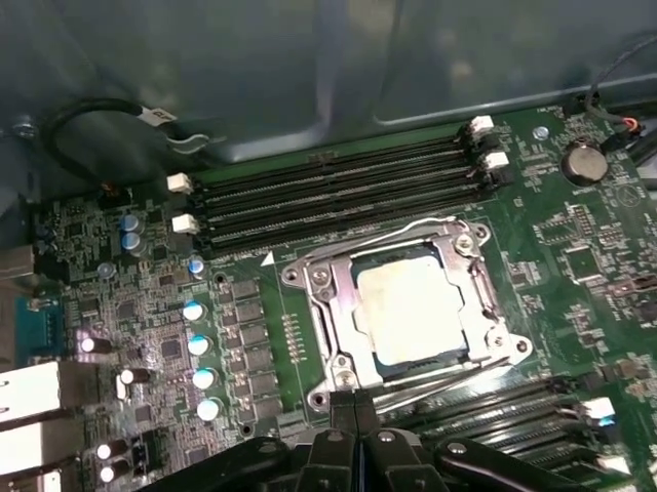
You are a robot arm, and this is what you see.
how far away is the cpu cover at <336, 313> from the camera in this shot
A. 0.12 m
B. 0.08 m
C. 0.18 m
D. 0.27 m
C

Is pixel <393, 456> nearer the camera than pixel <365, 114>, or is it the reverse?
A. pixel <393, 456>
B. pixel <365, 114>
A

Give me the range from the camera to pixel <335, 49>.
A. 0.29 m
B. 0.15 m
B

